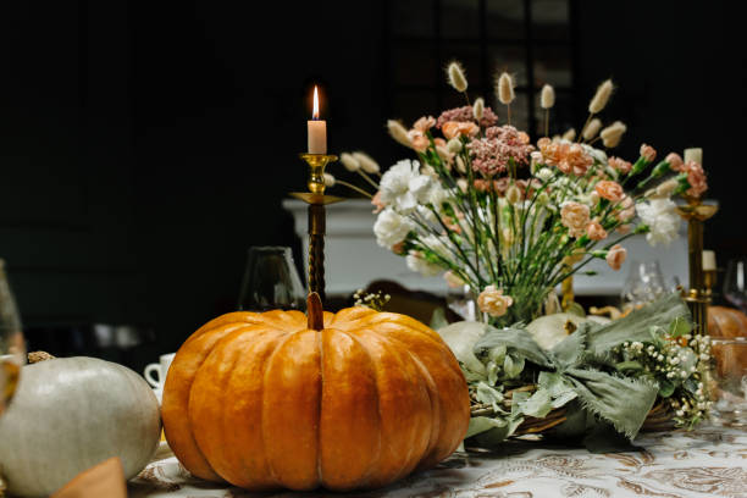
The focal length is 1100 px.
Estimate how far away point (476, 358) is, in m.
1.433
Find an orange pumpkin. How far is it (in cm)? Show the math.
Location: (314, 399)
Opposite edges: (162, 404), (468, 394)
Span in pixels = sqrt((468 - 162)**2 + (404 - 394)**2) = 306 px
Physical span ~ 33.6 cm
Distance = focal length * physical span / span in pixels = 1100 * 33.6 / 306 = 120.8 cm
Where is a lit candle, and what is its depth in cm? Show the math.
Location: (316, 129)
Opposite edges: (314, 87), (317, 153)
Span in pixels = sqrt((317 - 314)**2 + (153 - 87)**2) = 66 px
Physical span ~ 7.7 cm
Distance = focal length * physical span / span in pixels = 1100 * 7.7 / 66 = 128.3 cm
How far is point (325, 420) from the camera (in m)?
1.191
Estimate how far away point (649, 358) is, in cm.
144.7
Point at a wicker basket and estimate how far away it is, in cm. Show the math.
Location: (557, 416)
Opposite edges: (471, 411), (674, 424)
Span in pixels = sqrt((674 - 471)**2 + (424 - 411)**2) = 203 px
Physical span ~ 26.4 cm
Distance = focal length * physical span / span in pixels = 1100 * 26.4 / 203 = 143.1 cm
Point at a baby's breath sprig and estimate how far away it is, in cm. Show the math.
Location: (674, 372)
Opposite edges: (634, 341), (709, 408)
Span in pixels = sqrt((709 - 634)**2 + (408 - 341)**2) = 101 px
Physical span ~ 13.2 cm
Distance = focal length * physical span / span in pixels = 1100 * 13.2 / 101 = 143.8 cm
